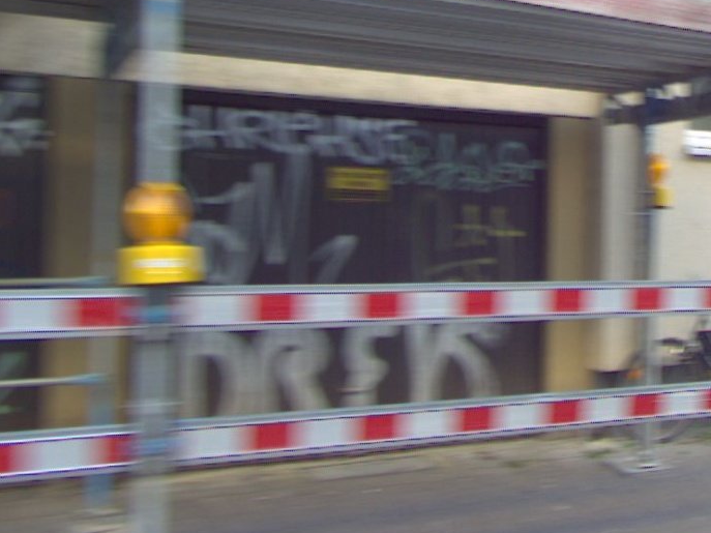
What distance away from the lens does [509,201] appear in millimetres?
6638

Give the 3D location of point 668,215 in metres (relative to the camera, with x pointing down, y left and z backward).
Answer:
(-0.34, -2.16, -6.81)

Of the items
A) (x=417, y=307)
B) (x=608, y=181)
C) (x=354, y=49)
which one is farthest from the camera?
(x=608, y=181)

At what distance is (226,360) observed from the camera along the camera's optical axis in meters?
6.12

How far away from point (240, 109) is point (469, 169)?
1.47 metres

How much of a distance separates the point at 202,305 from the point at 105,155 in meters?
1.87

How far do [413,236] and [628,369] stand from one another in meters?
1.69

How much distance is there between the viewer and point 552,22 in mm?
4305

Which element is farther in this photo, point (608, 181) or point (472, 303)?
point (608, 181)

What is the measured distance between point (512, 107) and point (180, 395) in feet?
8.78

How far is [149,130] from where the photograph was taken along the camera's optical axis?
593 centimetres

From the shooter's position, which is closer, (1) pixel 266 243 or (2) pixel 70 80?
(2) pixel 70 80

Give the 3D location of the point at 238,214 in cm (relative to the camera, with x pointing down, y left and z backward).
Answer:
(-29, 65, -615)

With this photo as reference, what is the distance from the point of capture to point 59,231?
5723 millimetres

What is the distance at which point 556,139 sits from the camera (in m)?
6.67

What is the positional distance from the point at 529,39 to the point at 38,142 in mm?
2680

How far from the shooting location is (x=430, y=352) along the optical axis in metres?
6.57

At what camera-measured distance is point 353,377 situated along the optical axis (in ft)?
21.0

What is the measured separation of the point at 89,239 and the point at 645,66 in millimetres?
3220

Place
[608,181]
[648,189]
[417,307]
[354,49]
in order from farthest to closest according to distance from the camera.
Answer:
[608,181] > [648,189] > [354,49] > [417,307]

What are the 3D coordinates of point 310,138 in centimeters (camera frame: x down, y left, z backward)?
(-74, 24, -625)

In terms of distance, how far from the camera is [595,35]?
4647 millimetres
